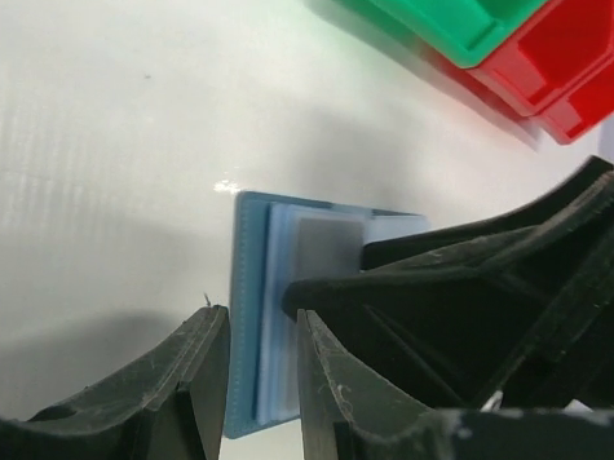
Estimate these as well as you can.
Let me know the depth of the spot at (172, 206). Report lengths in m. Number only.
0.177
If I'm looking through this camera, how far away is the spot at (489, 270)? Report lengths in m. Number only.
0.159
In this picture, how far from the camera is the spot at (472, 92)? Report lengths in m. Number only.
0.377
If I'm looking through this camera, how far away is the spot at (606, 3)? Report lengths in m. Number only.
0.364
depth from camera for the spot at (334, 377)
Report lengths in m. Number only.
0.089
